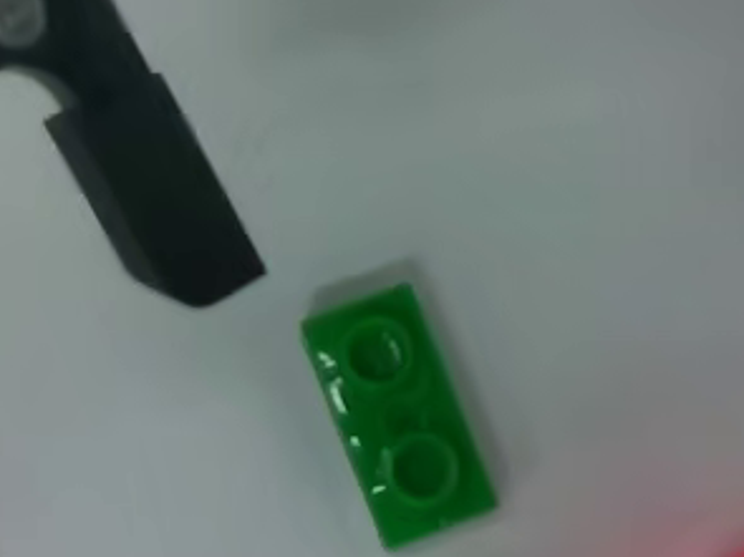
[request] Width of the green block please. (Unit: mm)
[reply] 16
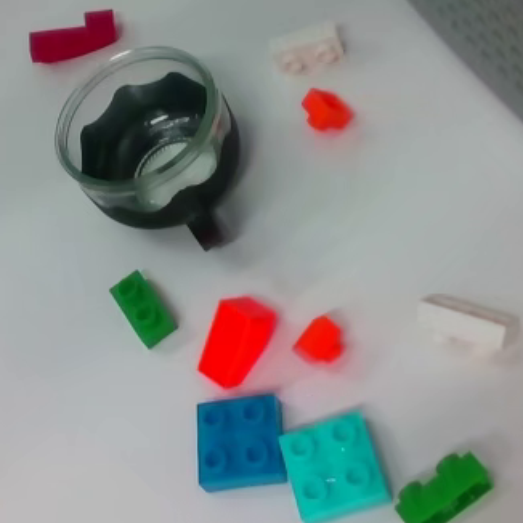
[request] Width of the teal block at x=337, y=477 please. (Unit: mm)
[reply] 32
